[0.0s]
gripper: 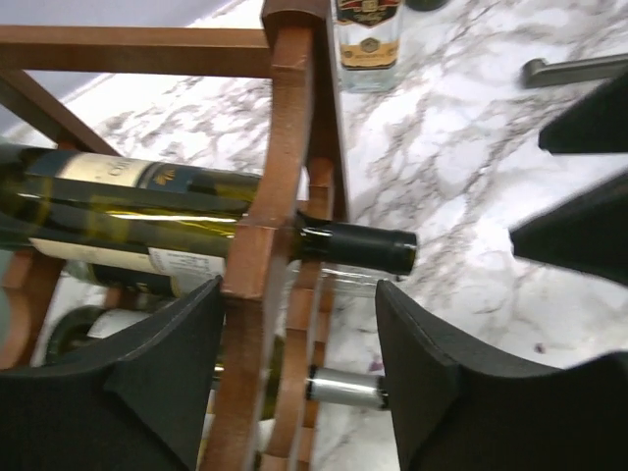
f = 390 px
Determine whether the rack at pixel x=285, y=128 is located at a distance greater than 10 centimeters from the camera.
yes
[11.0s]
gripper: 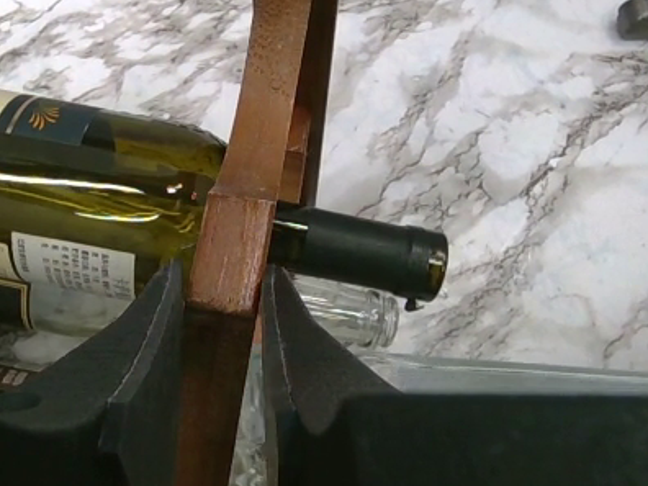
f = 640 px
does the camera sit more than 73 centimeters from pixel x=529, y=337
no
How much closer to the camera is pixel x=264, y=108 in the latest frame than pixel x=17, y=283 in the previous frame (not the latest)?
10.2 centimeters
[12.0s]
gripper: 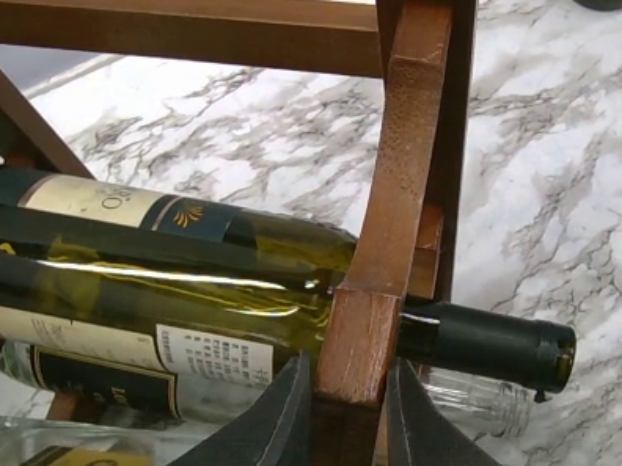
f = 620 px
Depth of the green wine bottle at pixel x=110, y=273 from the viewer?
24.4 centimeters
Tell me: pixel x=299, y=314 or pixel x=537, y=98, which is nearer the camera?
pixel x=299, y=314
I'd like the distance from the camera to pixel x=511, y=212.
43.5 centimeters
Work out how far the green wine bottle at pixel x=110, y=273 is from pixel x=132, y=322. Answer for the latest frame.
2.1 centimeters
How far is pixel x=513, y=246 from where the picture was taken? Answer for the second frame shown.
42.2 centimeters
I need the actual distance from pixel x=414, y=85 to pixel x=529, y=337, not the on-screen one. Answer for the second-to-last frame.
18.6 centimeters
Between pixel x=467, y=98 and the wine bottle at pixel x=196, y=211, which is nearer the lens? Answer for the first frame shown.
the wine bottle at pixel x=196, y=211
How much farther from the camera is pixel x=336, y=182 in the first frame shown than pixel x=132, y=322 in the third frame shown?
4.7 centimeters
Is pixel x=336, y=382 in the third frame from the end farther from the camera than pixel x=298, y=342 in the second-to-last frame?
yes
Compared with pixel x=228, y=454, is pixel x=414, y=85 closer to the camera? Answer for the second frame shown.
no
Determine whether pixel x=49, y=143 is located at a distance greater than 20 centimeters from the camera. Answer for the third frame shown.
yes
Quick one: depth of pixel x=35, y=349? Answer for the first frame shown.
28.8 centimeters
